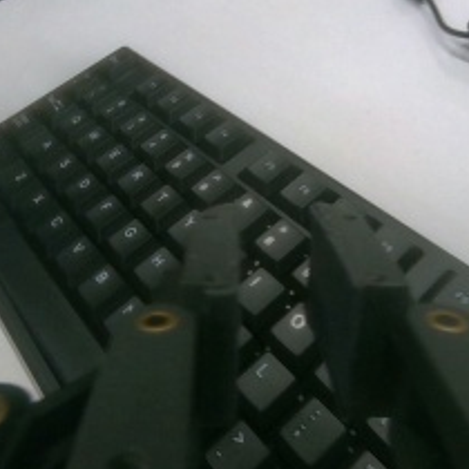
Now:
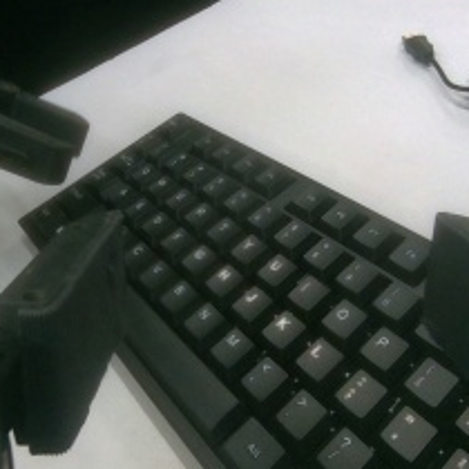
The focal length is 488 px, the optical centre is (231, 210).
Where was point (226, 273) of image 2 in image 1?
[160, 259]
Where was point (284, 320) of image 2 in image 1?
hidden
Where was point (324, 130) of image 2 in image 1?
[295, 76]
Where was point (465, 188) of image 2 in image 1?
[454, 158]
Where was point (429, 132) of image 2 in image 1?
[417, 86]
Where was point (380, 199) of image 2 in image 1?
[354, 167]
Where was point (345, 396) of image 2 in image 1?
[291, 433]
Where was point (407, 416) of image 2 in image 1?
[366, 466]
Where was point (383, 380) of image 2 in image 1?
[339, 412]
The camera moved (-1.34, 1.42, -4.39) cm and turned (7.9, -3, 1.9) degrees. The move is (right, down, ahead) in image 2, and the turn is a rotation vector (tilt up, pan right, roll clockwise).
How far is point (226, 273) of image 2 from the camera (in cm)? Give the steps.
In image 1: (160, 259)
Lens distortion: small
Corrected for the turn = (160, 259) rotated by (-7.9, 3, -1.9) degrees = (187, 330)
Disparity in y = 330 - 273 = 57 px
Pixels from centre = 330 - 210 = 120 px
Depth = (focal length * move down - pixels from centre * move ahead) / disparity = (488 * 1.42 - 120 * (-4.39)) / 57 = (692.96 - (-526.8)) / 57 = 1219.76 / 57 = 21.4 cm
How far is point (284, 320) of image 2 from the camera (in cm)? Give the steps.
In image 1: hidden, so can't triangulate
Depth: about 19.2 cm
